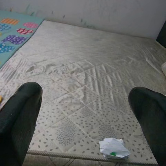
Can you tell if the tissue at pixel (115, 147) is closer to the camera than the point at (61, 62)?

Yes

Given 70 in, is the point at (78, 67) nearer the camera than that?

Yes

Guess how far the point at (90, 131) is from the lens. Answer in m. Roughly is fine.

0.51 m

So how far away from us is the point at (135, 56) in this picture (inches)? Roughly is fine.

46 in

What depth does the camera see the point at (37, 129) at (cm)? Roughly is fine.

48 cm

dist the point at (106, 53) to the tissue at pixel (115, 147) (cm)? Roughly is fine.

79 cm

